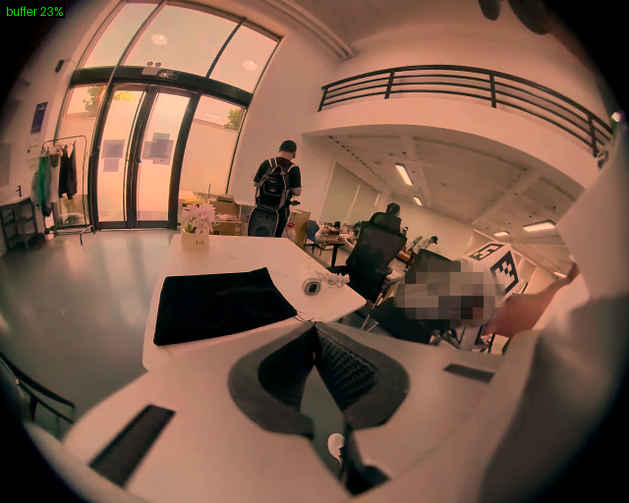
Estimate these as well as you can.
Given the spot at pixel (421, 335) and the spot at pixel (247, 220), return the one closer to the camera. the spot at pixel (421, 335)
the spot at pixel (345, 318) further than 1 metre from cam yep
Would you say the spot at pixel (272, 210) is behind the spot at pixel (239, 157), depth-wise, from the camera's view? nope
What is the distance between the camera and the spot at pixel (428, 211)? 4.31 metres
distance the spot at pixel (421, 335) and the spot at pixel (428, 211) 5.07 metres
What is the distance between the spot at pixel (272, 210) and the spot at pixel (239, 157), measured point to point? 1.69 metres
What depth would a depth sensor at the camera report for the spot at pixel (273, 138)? 2.44 metres
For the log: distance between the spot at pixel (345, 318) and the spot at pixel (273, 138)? 3.26 metres
